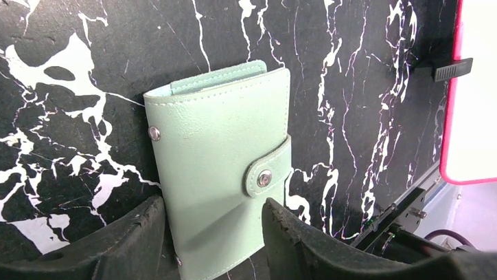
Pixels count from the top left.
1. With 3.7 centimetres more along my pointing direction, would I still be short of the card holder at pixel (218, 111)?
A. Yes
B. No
B
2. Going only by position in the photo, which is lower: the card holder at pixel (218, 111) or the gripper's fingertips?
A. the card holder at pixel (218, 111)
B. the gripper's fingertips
B
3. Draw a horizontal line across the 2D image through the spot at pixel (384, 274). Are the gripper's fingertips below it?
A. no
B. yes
A
